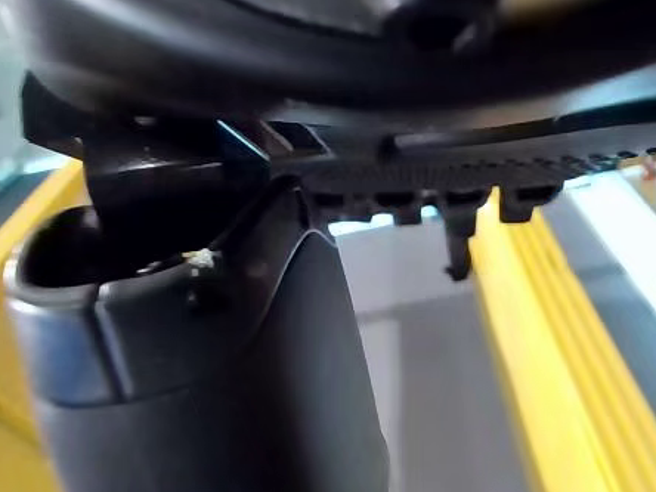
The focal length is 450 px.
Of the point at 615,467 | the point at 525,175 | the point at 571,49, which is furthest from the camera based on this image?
the point at 615,467

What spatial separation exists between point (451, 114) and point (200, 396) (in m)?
0.049

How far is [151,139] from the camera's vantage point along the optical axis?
74mm

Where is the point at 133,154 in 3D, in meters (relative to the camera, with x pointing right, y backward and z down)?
(-0.030, -0.075, -0.014)

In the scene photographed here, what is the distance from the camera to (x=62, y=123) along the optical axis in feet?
0.253

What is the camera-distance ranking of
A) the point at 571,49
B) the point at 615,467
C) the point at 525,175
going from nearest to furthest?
the point at 571,49, the point at 525,175, the point at 615,467

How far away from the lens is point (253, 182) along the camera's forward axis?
76 mm

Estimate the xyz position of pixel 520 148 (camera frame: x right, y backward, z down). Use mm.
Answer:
(32, -72, -16)

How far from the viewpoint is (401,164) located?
0.078m

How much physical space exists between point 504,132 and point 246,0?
0.043 m

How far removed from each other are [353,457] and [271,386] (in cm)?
3.0

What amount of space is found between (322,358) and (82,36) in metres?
0.055

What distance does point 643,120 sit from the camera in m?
0.065

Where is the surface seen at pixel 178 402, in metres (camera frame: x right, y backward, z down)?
(-0.018, -0.057, 0.019)

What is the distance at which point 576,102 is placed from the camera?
57 millimetres

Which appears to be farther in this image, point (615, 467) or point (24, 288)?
point (615, 467)

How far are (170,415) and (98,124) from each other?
0.152 feet

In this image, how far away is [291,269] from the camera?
68 millimetres

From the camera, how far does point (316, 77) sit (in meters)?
0.057

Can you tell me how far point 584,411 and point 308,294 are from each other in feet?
0.876

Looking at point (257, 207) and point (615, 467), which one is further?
point (615, 467)

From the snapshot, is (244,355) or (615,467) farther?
(615,467)

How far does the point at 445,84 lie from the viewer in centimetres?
5.7
